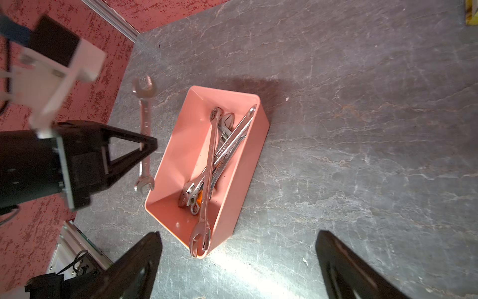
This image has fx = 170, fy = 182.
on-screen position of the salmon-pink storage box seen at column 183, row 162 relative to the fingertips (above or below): Above.
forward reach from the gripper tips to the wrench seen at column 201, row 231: 98 millimetres.
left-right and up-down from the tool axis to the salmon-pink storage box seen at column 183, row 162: 114 millimetres left / 98 millimetres down.
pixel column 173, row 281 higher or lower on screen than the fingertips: Lower.
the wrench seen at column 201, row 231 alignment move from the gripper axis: 49 millimetres left / 115 millimetres down.
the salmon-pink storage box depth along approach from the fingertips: 240 millimetres.
